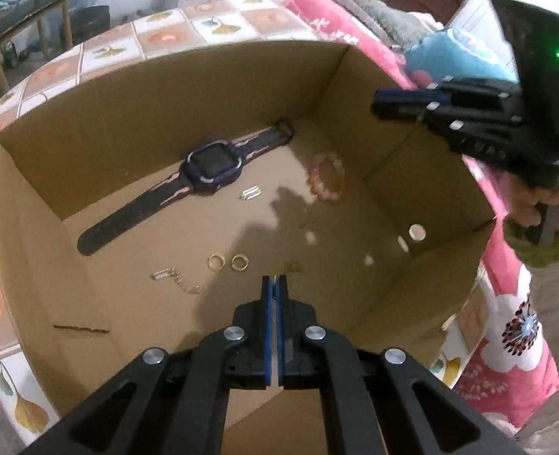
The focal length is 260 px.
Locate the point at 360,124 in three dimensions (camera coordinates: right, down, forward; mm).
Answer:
(87, -108, 248)

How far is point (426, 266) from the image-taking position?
0.22m

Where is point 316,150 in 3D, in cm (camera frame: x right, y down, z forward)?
(4.1, -8.4, 27.2)

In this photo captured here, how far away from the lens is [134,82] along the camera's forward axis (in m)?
0.12

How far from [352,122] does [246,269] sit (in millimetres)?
188

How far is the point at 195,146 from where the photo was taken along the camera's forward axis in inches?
8.35

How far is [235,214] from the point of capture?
0.21 metres

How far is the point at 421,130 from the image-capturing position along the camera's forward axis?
198mm

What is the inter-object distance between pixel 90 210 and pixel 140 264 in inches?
2.61

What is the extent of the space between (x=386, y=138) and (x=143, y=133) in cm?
22.1

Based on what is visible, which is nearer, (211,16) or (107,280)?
(107,280)

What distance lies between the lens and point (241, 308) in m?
0.10

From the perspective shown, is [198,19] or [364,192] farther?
[198,19]

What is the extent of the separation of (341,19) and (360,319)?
56.8 centimetres

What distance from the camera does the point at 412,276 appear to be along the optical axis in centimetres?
22.3

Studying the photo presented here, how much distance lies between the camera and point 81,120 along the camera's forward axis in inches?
4.32

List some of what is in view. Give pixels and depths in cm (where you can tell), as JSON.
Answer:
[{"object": "gold earring", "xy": [239, 257], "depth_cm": 20.3}, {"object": "bracelet", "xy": [327, 176]}, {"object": "box", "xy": [431, 172], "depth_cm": 21.0}]

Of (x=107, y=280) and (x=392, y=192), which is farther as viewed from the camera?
(x=392, y=192)
